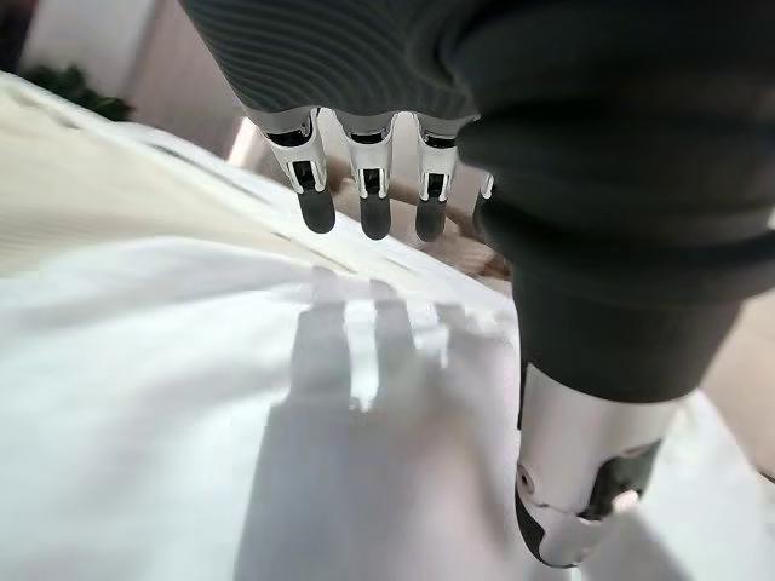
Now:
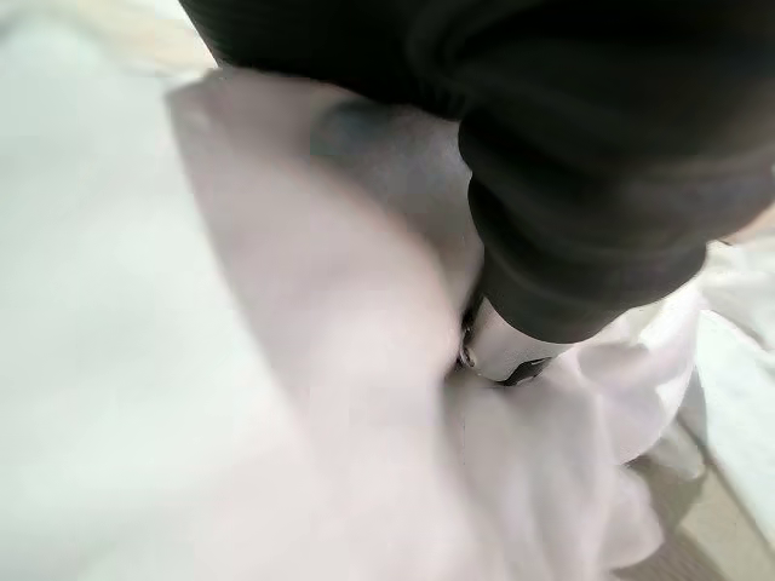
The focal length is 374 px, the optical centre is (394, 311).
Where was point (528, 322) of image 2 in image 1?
on the gripper
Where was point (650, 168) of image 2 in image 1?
on the gripper
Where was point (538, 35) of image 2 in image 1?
on the gripper
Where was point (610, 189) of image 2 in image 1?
on the gripper
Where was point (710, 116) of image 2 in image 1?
on the gripper
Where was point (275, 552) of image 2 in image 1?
out of view
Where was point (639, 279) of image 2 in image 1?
on the gripper
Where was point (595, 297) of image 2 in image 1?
on the gripper
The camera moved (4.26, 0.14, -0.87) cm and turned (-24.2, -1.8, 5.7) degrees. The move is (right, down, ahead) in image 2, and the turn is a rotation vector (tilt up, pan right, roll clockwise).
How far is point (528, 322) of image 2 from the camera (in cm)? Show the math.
Same point in image 1: it moves with the camera, so can't triangulate
Estimated depth ≈ 7.8 cm
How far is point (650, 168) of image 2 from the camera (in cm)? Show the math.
Same point in image 1: it moves with the camera, so can't triangulate
Estimated depth ≈ 4.5 cm
